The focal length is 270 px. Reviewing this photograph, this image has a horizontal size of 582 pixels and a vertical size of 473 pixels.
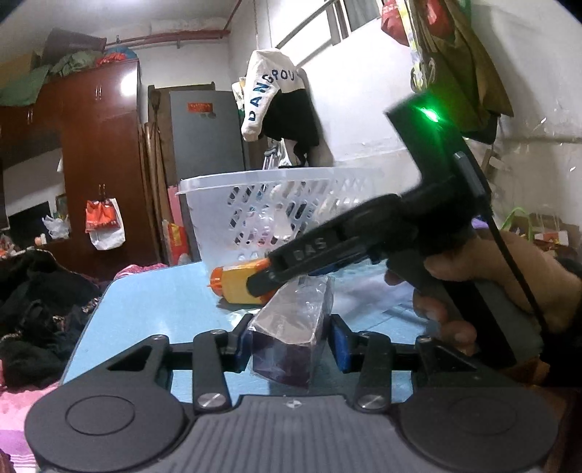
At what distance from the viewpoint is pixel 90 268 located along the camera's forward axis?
195.7 cm

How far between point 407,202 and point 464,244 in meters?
0.046

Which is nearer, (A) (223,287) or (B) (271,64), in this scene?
(A) (223,287)

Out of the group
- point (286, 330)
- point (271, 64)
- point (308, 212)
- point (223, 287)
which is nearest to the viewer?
point (286, 330)

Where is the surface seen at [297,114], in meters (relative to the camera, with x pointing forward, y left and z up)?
(1.388, -0.035, 0.816)

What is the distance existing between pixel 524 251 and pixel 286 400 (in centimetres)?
15.5

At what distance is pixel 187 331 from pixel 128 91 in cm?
260.3

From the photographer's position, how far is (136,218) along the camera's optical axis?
82.65 inches

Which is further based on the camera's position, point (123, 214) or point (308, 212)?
point (123, 214)

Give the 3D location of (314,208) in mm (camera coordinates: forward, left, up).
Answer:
(334, -28, 63)

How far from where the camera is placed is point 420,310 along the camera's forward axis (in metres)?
0.161

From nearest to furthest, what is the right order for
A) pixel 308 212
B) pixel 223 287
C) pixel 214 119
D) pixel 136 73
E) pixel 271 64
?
pixel 223 287 < pixel 308 212 < pixel 271 64 < pixel 136 73 < pixel 214 119

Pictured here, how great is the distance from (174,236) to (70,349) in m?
1.924

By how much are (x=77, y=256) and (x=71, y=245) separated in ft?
0.396

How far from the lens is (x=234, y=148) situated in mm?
2662

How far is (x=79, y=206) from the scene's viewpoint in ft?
5.971

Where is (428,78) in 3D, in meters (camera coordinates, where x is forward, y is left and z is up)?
(0.530, -0.360, 0.475)

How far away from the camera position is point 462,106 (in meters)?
0.543

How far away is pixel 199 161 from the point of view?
8.224 feet

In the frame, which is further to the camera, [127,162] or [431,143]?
[127,162]

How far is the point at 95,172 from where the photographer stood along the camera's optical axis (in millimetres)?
1824

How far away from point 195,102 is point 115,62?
995 millimetres

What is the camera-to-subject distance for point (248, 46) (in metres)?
2.005
